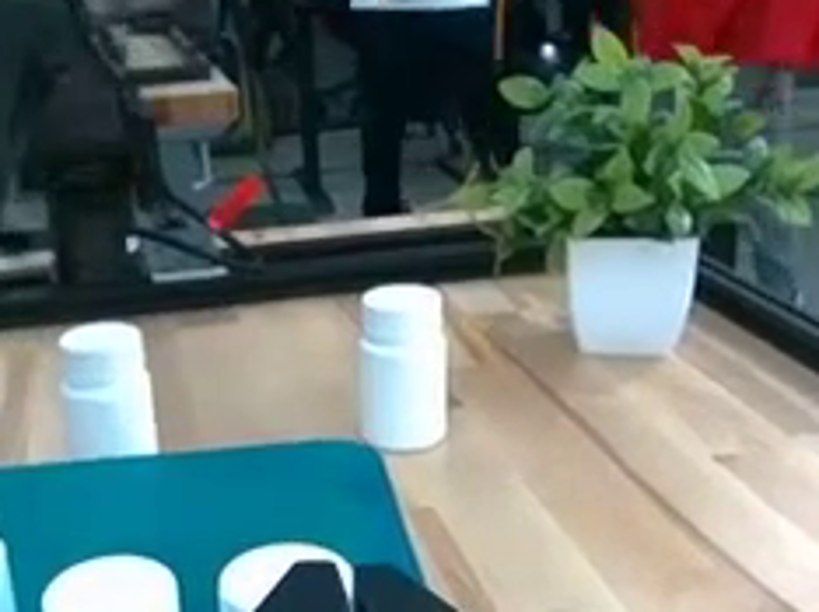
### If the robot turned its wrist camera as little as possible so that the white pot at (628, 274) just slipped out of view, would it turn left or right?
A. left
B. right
A. left

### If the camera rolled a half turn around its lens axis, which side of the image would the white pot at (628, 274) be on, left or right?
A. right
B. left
B. left

